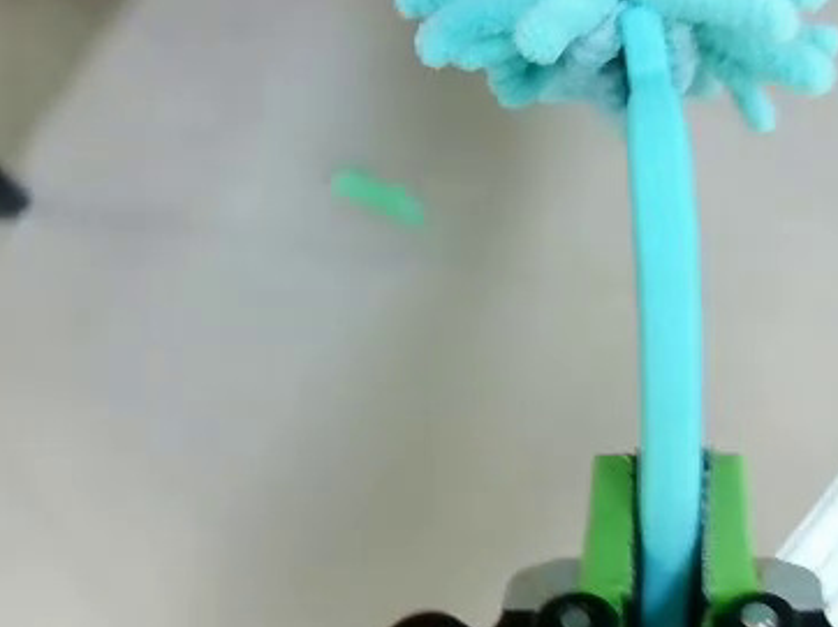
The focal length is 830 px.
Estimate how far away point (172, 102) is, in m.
0.323
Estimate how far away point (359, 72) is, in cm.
32.6
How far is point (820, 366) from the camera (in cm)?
29.6
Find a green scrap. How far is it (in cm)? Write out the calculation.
Pixel: (390, 200)
Edges: (333, 176), (425, 215)
Span in the image = √((425 − 333)² + (215 − 176)²) = 100 px
Actual span ≈ 4.0 cm
Distance from the camera = focal length × actual span / span in the image = 830 × 4.0 / 100 = 33.2 cm
